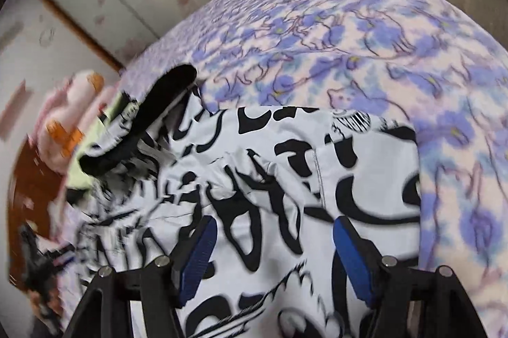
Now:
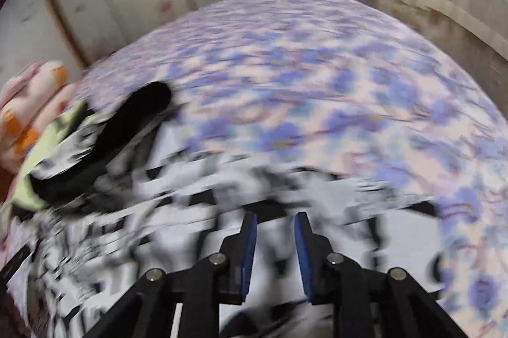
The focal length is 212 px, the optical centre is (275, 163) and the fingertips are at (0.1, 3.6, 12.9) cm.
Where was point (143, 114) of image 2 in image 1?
[173, 91]
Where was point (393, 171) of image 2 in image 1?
[370, 100]
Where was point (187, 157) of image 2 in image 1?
[208, 114]
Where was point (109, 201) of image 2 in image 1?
[150, 161]
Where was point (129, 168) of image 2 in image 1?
[162, 133]
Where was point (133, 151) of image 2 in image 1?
[162, 121]
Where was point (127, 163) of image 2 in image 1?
[159, 130]
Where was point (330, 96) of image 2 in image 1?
[321, 49]
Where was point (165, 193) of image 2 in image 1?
[191, 145]
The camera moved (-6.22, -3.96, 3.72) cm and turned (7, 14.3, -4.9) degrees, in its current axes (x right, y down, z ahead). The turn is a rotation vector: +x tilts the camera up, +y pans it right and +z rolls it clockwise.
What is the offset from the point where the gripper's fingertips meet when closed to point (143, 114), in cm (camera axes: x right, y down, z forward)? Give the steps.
Match in image 1: (173, 91)
Lens distortion: too large to triangulate
Depth by eye: about 25.4 cm
Right of the camera: about -18.8 cm
Down from the camera: about -7.1 cm
Offset = (right, down, depth) - fingertips = (-18.8, -7.1, 25.4) - (0.1, 3.6, 12.9) = (-18.9, -10.7, 12.5) cm
Between the fingers? no
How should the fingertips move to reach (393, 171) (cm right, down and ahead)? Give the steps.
Match in image 1: (370, 100)
Lens distortion: large, but it has little effect on this depth
Without the rotation = (370, 100) rotated by (-7, -14.3, 4.9) degrees = (314, 136)
Shift in x = 314 - 393 = -79 px
Pixels from centre = 314 - 275 = 39 px
Depth = (focal length * move right - pixels from centre * move ahead) / shift = (212 * (-6.22) - 39 * 3.72) / (-79) = (-1318.64 - 145.08) / (-79) = -1463.72 / (-79) = 18.5 cm
Right of the camera: about 11.7 cm
Down from the camera: about 0.7 cm
Offset = (right, down, depth) - fingertips = (11.7, 0.7, 18.5) - (0.1, 3.6, 12.9) = (11.6, -2.9, 5.6) cm
Between the fingers? no
